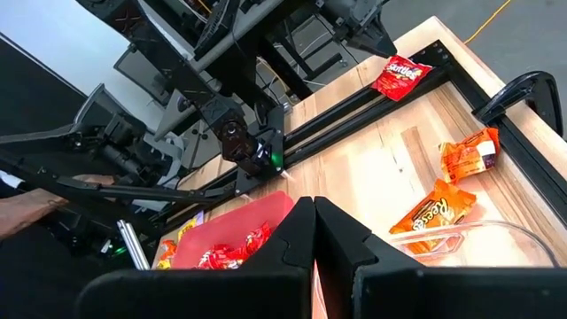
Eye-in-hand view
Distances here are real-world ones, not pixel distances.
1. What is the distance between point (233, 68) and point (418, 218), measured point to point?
roughly 0.77 m
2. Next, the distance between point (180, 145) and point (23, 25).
roughly 1.52 m
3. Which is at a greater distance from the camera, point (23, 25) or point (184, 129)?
point (23, 25)
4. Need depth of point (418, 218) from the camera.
roughly 0.32 m
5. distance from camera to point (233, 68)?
roughly 0.92 m
